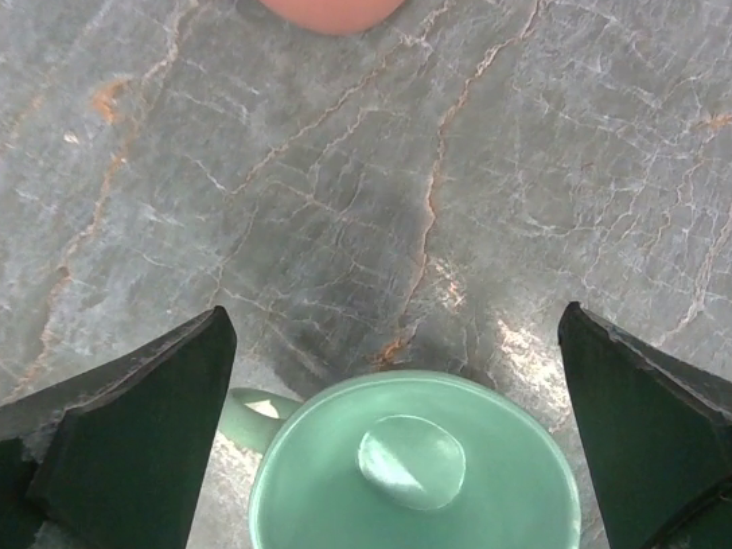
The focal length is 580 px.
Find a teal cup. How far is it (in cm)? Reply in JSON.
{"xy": [415, 482], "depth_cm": 22.5}
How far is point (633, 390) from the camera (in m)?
0.10
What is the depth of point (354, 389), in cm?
16.5
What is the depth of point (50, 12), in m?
0.23
